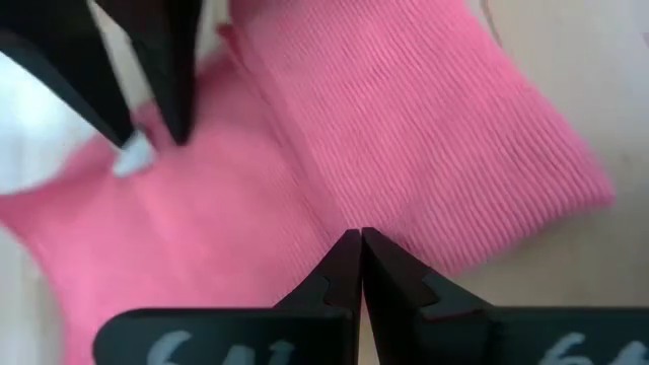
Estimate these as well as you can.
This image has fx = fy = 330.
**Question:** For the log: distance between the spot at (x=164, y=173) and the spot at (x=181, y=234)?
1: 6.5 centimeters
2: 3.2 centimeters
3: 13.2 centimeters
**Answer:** 2

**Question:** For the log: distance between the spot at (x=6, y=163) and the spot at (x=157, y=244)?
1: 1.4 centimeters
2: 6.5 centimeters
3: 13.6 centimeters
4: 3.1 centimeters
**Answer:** 3

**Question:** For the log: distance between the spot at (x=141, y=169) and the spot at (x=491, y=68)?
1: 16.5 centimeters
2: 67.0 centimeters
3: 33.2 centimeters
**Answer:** 1

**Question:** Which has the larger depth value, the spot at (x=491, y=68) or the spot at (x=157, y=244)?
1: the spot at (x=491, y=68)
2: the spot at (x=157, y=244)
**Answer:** 2

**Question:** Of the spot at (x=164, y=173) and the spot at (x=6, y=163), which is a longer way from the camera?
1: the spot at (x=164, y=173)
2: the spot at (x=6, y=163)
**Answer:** 2

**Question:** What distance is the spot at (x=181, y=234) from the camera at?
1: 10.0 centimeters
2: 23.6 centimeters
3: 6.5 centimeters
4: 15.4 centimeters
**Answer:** 4

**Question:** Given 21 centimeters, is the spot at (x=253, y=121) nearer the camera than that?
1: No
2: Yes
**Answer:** 2

